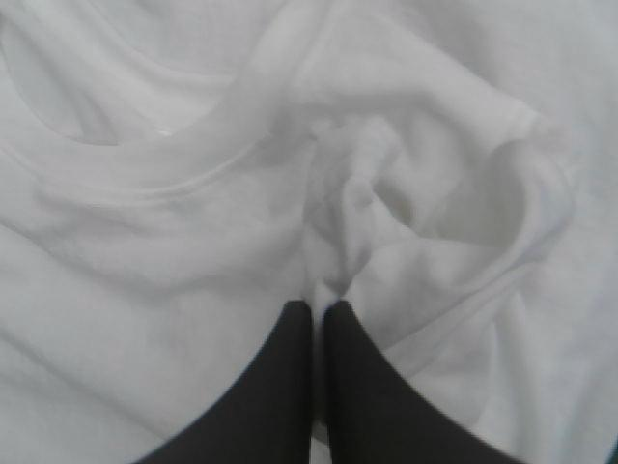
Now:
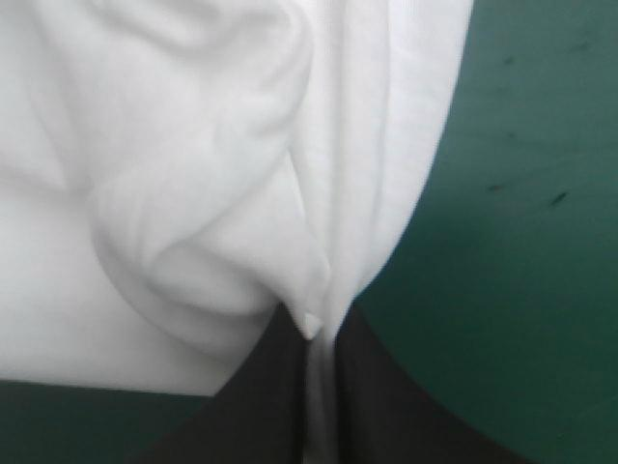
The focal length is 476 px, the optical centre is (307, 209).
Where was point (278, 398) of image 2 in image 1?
on the gripper
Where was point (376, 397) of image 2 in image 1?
on the gripper
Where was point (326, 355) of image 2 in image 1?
on the gripper
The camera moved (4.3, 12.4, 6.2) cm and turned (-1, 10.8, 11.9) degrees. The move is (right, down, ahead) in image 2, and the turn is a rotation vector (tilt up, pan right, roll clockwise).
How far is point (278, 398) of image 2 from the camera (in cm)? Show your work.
Match in image 1: it moves with the camera, so can't triangulate
Depth ≈ 7.7 cm
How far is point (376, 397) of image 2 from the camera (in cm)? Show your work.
Match in image 1: it moves with the camera, so can't triangulate
Depth ≈ 7.6 cm
